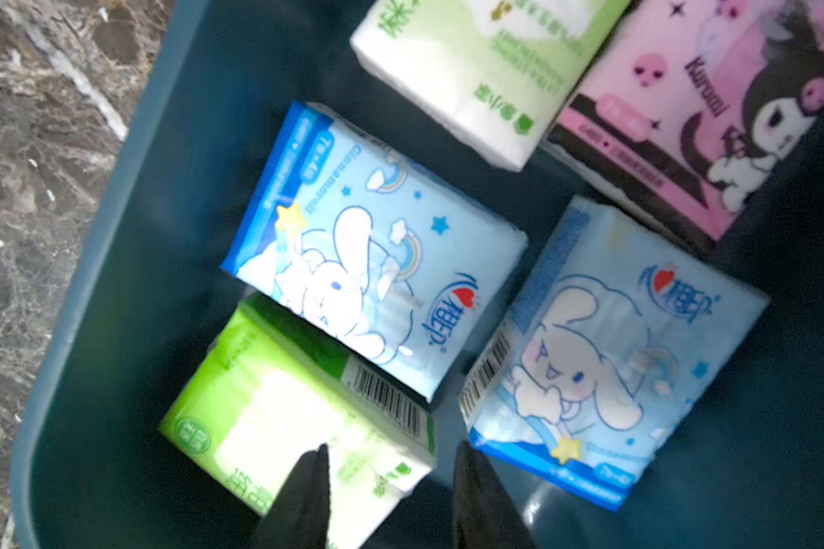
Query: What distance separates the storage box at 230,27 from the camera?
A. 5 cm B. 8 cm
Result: B
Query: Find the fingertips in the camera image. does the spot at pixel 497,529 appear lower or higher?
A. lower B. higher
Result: A
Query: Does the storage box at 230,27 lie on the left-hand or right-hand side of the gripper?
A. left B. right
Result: A
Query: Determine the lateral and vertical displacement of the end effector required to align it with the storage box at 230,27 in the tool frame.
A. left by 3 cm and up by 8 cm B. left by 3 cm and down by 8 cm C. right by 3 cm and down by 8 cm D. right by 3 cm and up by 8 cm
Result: A
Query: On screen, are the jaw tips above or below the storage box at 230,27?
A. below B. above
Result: A
